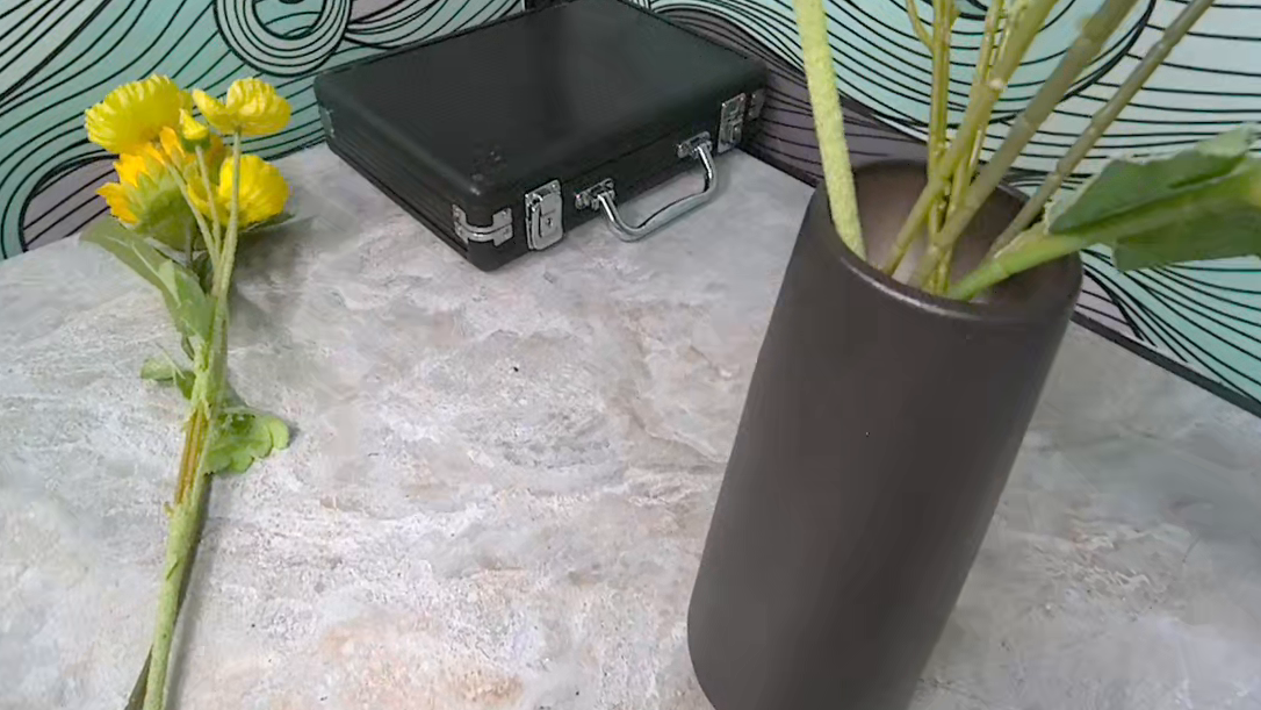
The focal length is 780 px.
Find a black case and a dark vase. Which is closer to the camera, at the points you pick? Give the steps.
Black case: at (537, 113), depth ~ 58.0 cm
Dark vase: at (900, 379), depth ~ 21.0 cm
Comparison: 21.0 < 58.0
Answer: dark vase
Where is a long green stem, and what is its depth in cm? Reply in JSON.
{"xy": [845, 223], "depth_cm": 21.5}
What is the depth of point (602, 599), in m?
0.374
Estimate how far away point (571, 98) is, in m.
0.610
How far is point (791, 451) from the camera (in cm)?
24.3
